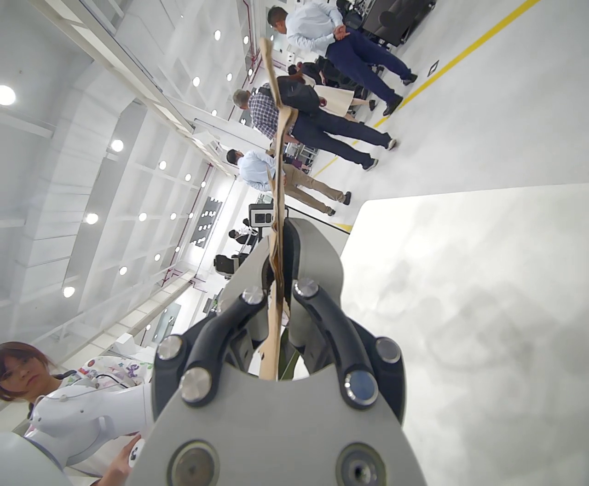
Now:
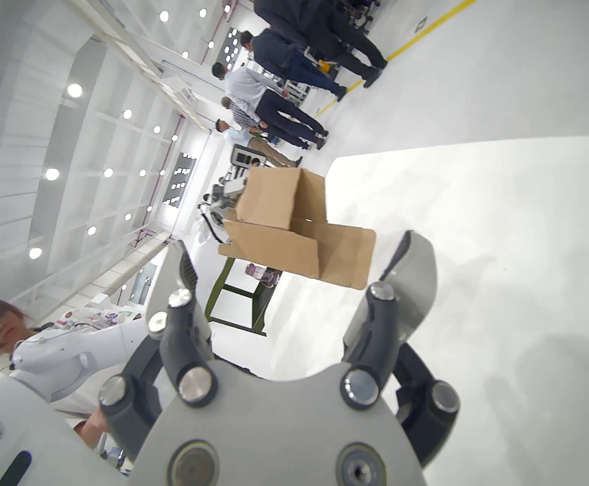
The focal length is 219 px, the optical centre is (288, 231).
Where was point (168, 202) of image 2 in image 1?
[195, 243]
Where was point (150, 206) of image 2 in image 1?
[178, 247]
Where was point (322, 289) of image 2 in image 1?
hidden
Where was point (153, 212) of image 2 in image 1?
[180, 252]
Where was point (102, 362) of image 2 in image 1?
[120, 426]
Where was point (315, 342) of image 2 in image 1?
hidden
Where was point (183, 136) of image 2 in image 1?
[211, 182]
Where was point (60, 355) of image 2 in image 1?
[79, 417]
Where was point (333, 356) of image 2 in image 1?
hidden
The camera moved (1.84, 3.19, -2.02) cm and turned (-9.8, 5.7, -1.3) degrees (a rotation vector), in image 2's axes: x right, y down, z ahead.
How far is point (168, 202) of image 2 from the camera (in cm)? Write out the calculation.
Match in image 1: (195, 243)
Lens distortion: small
With the camera's turn undone = (195, 243) rotated by (9.8, -5.7, 1.3) degrees = (167, 203)
Shift in x = 167 − 168 = -1 px, too small to triangulate
Depth ≈ 618.7 cm
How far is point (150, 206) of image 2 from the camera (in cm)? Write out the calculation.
Match in image 1: (178, 247)
Lens distortion: small
With the camera's turn undone = (178, 247) rotated by (9.8, -5.7, 1.3) degrees = (149, 206)
Shift in x = 149 − 150 = -1 px, too small to triangulate
Depth ≈ 614.2 cm
